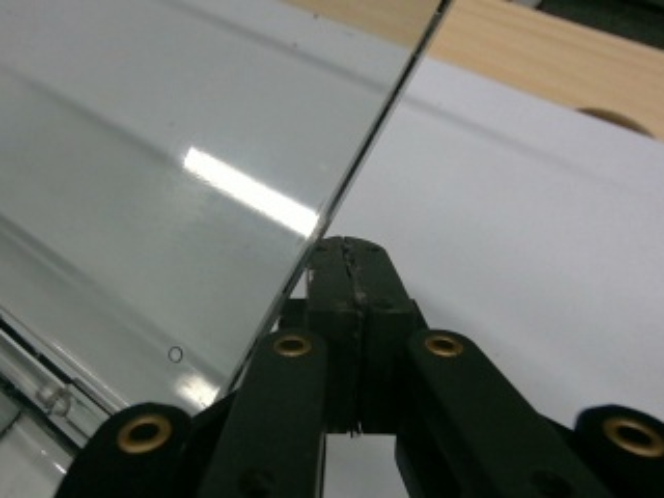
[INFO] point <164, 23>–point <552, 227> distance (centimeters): 20.0
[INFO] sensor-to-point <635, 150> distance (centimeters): 18.1
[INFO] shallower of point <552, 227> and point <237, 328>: point <237, 328>
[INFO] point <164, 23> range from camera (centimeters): 21.9
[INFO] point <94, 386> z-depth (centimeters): 13.0
